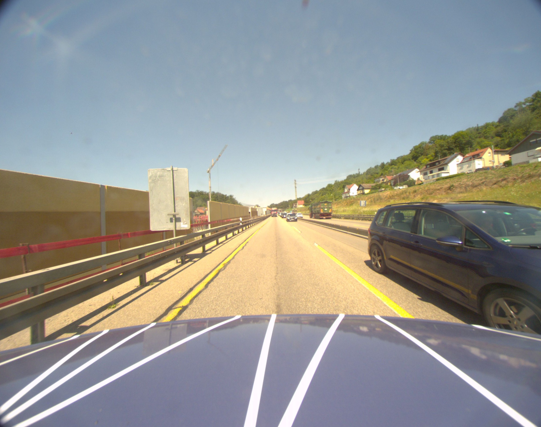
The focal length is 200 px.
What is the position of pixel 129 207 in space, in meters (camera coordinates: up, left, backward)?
(0.29, 7.65, -11.03)

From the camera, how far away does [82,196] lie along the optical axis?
8.45 meters

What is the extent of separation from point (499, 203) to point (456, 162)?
220 feet

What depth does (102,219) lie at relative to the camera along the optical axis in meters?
9.40

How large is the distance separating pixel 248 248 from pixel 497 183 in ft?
184

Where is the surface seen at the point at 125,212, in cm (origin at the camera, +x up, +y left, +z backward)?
(4, 766, -1075)

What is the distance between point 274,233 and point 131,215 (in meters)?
9.29

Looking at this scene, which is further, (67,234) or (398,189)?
(398,189)

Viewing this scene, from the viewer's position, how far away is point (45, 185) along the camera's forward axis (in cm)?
715

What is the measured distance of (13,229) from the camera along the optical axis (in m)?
6.24

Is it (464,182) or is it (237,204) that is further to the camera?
(464,182)

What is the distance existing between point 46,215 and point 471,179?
6883 centimetres

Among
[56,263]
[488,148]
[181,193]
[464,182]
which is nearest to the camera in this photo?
[181,193]

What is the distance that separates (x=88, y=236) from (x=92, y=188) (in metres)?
2.09

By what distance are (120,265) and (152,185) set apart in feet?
11.0

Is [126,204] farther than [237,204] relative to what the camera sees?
No

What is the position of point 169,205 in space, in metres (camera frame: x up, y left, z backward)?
(0.25, 3.28, -6.61)

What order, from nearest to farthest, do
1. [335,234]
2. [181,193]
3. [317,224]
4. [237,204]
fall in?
[181,193] → [335,234] → [317,224] → [237,204]

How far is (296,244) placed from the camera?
34.0 ft

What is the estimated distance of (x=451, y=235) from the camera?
4.11m

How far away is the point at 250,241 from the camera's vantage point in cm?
1208

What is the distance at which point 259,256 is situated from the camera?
7.77 meters

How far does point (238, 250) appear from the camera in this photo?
9.27 meters
